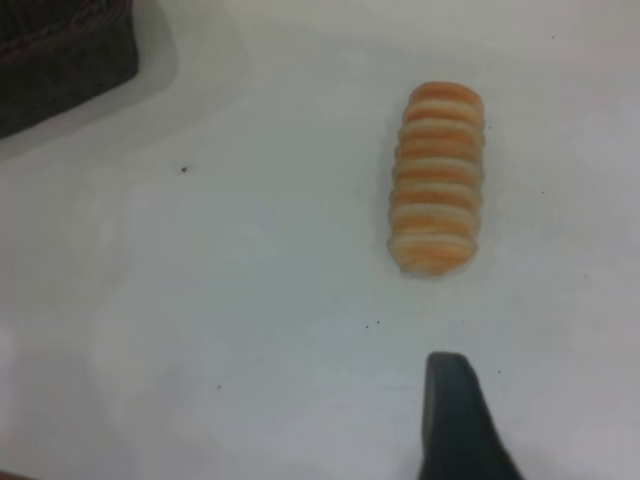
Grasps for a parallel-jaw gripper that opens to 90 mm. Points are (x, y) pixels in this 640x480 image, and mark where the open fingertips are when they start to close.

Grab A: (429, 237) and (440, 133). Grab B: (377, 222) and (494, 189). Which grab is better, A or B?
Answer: B

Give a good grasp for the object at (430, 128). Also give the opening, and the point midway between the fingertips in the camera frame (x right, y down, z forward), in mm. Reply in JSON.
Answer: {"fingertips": [[377, 178], [494, 188]], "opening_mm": 85, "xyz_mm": [89, -46, 450]}

